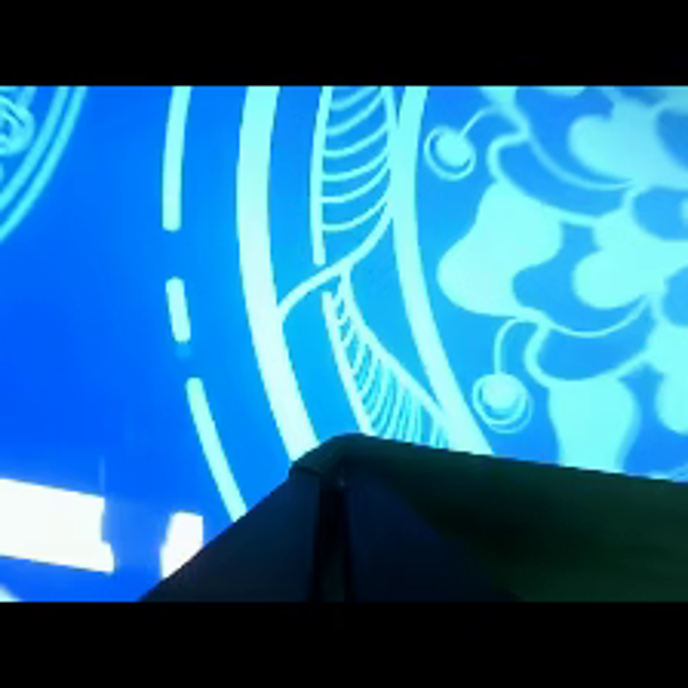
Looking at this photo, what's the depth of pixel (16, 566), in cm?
41.1

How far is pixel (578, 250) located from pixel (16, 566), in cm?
40.4

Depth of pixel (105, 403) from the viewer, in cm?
42.8

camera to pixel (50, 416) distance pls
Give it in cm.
42.1

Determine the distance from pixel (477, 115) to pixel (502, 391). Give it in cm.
18.4

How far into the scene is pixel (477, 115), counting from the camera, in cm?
49.0

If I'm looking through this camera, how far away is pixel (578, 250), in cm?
50.2

